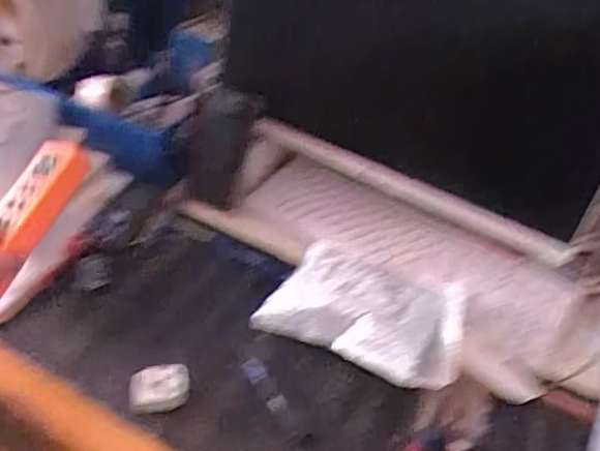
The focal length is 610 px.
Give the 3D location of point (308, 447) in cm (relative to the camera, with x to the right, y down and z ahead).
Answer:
(0.9, 22.1, 61.2)

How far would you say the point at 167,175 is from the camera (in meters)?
0.90

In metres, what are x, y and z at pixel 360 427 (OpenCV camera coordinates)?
(0.061, 0.205, 0.623)

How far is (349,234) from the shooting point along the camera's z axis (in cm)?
84.6

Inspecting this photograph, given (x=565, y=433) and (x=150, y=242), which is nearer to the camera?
(x=565, y=433)

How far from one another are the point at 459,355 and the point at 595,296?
26.4cm

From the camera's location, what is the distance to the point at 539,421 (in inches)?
25.56

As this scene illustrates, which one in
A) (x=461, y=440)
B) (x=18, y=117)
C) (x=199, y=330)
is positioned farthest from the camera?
(x=18, y=117)

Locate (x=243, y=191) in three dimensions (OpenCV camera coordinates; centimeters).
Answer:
(-8.6, -5.1, 93.9)

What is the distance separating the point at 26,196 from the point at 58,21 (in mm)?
340

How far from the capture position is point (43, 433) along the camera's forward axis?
63.2 cm

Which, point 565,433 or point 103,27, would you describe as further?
point 103,27

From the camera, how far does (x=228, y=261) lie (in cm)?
81.7

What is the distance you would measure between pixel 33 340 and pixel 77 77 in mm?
415

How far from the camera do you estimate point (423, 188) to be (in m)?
0.82

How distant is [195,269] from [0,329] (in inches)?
9.34

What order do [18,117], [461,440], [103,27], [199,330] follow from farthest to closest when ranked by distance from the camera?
[103,27], [18,117], [199,330], [461,440]

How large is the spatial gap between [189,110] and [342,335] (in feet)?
1.33

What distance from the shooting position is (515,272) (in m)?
0.79

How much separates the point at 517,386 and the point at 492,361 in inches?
1.43

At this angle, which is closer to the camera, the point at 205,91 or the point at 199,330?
the point at 199,330

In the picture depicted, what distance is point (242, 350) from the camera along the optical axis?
69.1 cm

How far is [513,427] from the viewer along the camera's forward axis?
637 mm
